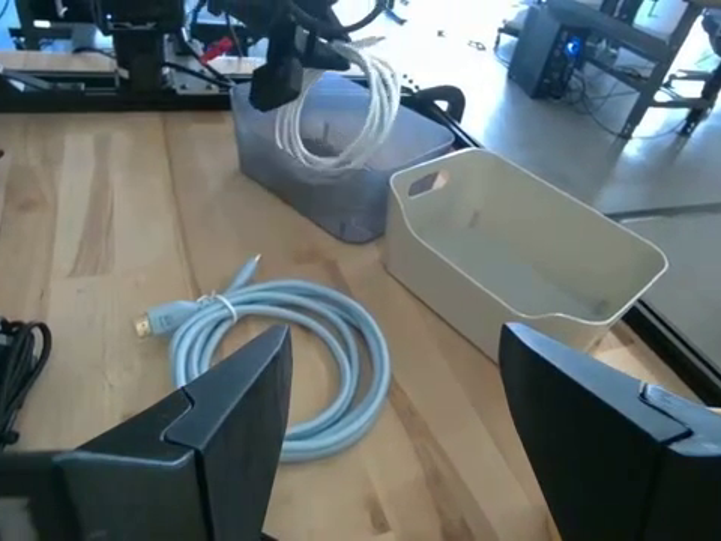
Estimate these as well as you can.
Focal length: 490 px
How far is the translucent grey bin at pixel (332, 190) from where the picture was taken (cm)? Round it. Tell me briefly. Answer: The depth is 43 centimetres.
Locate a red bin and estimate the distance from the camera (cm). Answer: I can't tell, because I don't see any red bin.
